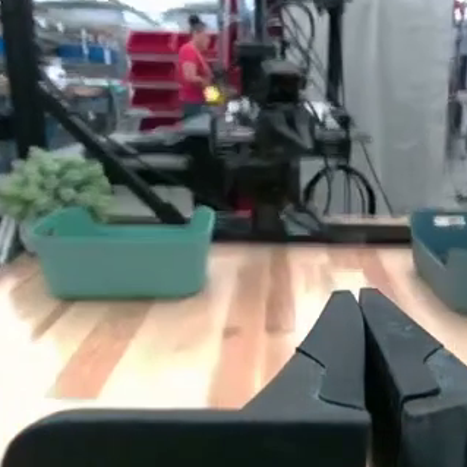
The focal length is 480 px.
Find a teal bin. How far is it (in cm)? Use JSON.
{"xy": [109, 261], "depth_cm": 53.7}
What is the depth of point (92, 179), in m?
0.686
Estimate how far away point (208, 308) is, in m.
0.549
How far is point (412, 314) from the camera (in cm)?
54.9
